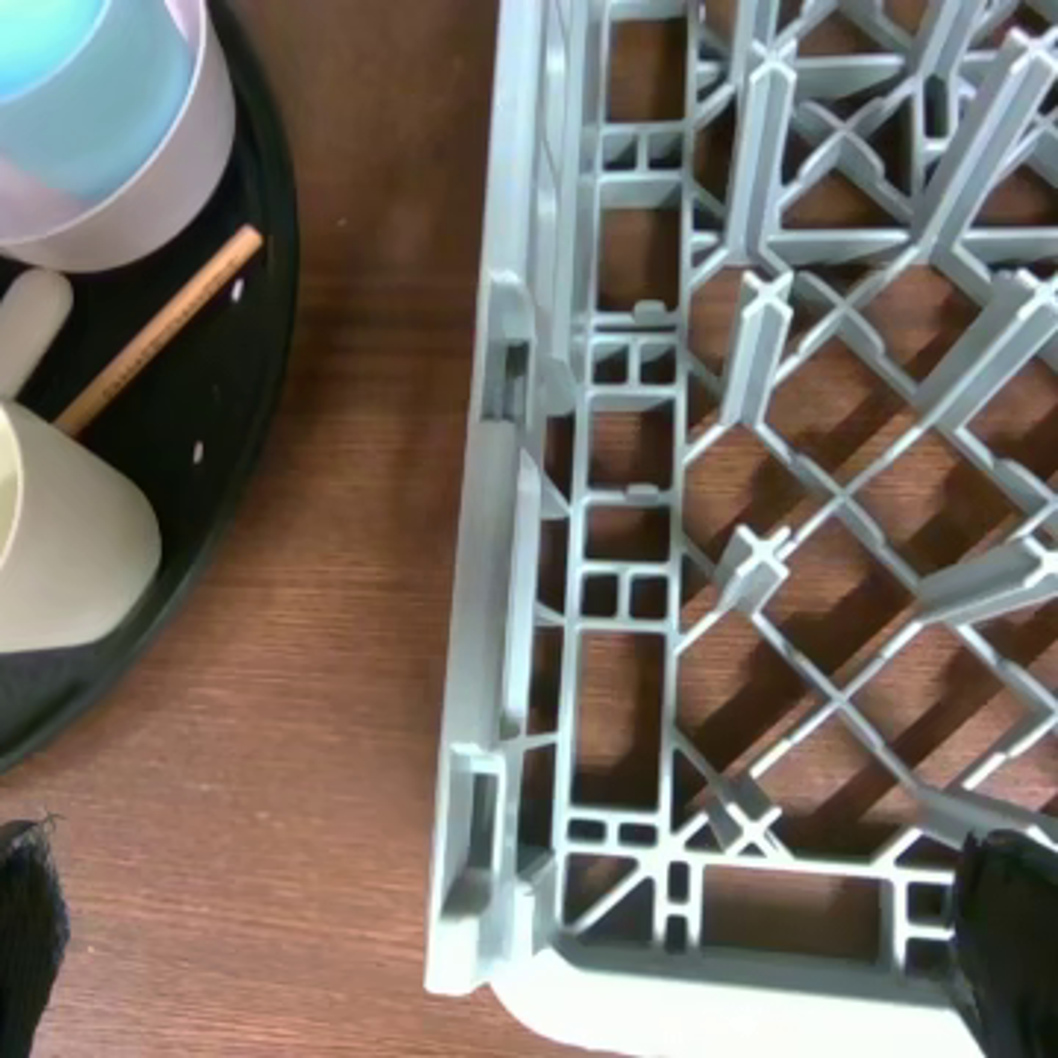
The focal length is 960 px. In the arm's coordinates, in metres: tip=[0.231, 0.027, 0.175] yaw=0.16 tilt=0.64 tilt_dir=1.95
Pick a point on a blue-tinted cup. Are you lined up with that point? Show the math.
Blue-tinted cup: at (51, 74)
Where the gripper would land if it went straight down: (611, 773)
Gap right in the picture ≈ -0.133 m
Gap up in the picture ≈ 0.173 m
Picture right, in the arm's axes = (cos(yaw), sin(yaw)) = (cos(0.16), sin(0.16)) = (0.987, 0.159)
Picture up, in the arm's axes = (-sin(yaw), cos(yaw)) = (-0.159, 0.987)
Move = gap right · picture right + gap up · picture up = -0.133 · (0.987, 0.159) + 0.173 · (-0.159, 0.987) = (-0.159, 0.150) m
New position = tip + move = (0.231, 0.027) + (-0.159, 0.150) = (0.072, 0.177) m
Distance to move = √((-0.159)² + 0.150²) = 0.219 m
Lined up (within 0.02 m)? 0.219 ≥ 0.02, so no
